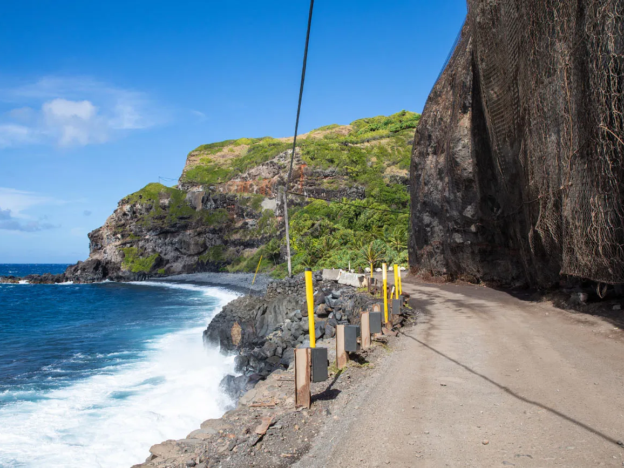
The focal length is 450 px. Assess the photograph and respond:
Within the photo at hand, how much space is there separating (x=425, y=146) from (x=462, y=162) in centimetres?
679

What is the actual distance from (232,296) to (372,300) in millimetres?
37505

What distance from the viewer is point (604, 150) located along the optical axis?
372 inches

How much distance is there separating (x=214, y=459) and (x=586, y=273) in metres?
10.2

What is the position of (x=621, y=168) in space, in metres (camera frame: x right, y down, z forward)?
(6.24, -1.32, 9.26)

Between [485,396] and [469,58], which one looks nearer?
[485,396]

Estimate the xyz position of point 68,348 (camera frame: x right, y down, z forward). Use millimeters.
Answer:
(-14167, 6653, 25497)

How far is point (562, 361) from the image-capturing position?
27.4 feet

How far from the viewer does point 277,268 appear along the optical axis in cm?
5935

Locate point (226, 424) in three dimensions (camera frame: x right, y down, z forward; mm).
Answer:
(-1334, 2975, 6954)

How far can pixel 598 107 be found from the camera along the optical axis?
9.43 metres

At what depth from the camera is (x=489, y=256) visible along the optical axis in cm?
2291

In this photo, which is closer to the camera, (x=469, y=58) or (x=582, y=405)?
(x=582, y=405)

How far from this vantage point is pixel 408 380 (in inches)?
302

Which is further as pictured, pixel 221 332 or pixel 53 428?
pixel 221 332

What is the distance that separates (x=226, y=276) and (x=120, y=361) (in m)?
55.9

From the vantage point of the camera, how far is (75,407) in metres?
14.2

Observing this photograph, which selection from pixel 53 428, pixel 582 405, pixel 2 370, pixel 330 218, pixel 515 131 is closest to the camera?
pixel 582 405

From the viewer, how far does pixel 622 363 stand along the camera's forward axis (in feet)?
26.3

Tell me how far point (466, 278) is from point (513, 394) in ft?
63.6

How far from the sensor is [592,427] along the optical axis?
17.6 ft

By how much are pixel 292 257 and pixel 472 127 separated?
37.4m

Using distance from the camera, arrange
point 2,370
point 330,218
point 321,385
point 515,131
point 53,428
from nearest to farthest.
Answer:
1. point 321,385
2. point 53,428
3. point 515,131
4. point 2,370
5. point 330,218
